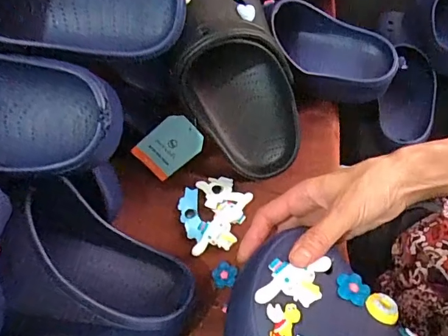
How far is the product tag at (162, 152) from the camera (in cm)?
47.1
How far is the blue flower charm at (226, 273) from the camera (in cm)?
43.2
